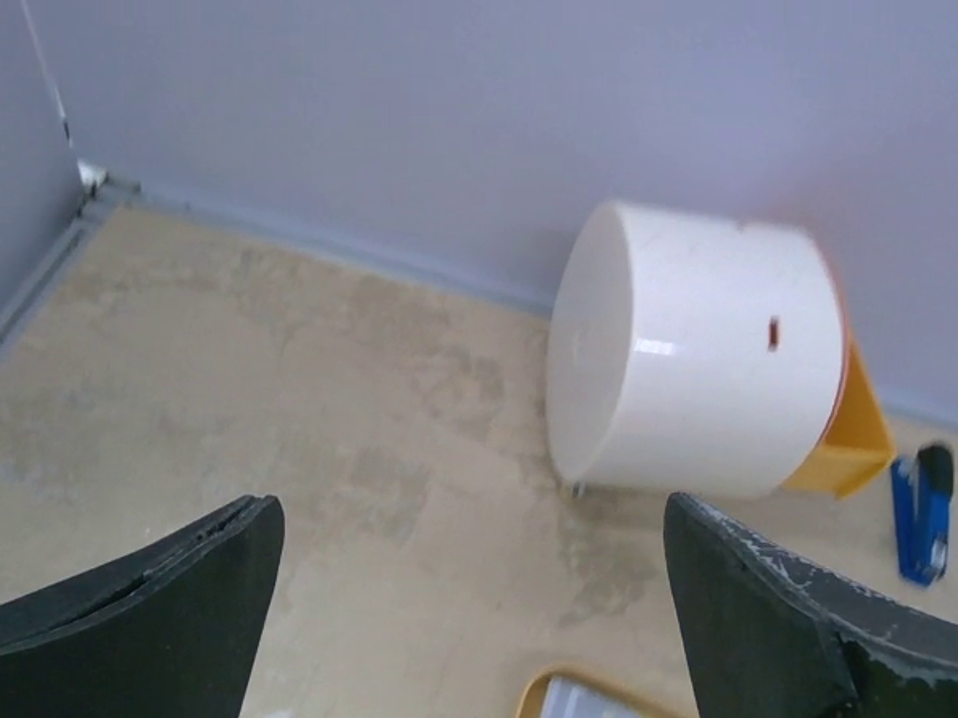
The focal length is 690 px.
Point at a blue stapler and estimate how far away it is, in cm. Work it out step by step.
Position in the image: (923, 512)
Opposite edges: (920, 447), (931, 584)
Apparent size = √((931 − 920)² + (584 − 447)²) = 137 px
True size ≈ 14.7 cm
Distance = focal length × true size ÷ apparent size = 690 × 14.7 ÷ 137 = 74.0 cm
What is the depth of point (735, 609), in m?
0.104
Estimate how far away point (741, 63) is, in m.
0.554
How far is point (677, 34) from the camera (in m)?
0.542
